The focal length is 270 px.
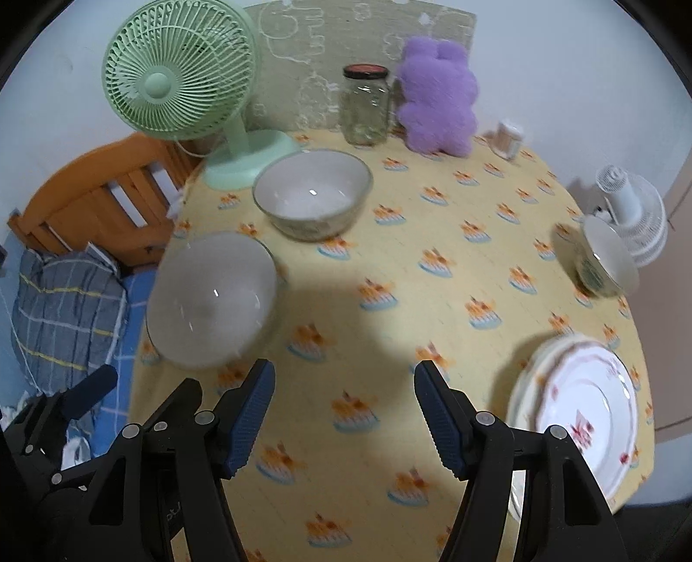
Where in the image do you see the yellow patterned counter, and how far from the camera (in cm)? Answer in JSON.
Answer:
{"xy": [455, 260], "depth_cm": 29.2}

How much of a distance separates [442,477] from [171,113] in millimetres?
466

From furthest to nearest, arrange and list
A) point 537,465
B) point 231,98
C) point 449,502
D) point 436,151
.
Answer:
point 436,151 > point 231,98 > point 449,502 > point 537,465

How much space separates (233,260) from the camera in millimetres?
230

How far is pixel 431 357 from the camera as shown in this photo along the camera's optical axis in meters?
0.234

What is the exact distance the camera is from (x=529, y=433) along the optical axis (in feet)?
0.205

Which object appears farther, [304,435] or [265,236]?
[265,236]

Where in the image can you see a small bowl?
(607, 260)

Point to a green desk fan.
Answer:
[185,81]

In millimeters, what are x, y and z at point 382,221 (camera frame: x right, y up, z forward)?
(46, 74, 324)

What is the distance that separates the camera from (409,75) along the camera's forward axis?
332 millimetres

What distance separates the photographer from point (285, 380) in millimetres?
226

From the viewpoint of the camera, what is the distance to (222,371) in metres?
0.228

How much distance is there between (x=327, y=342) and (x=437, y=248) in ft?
0.548

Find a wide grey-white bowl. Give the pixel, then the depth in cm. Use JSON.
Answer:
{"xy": [211, 299], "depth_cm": 23.4}

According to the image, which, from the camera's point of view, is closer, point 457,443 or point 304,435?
point 457,443

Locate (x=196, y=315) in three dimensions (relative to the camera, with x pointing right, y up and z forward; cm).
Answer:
(-14.2, -3.1, 22.4)

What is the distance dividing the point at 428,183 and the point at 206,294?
328mm

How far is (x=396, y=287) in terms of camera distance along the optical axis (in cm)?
27.4

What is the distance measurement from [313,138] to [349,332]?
36.8 cm

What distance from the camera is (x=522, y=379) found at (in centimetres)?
18.3
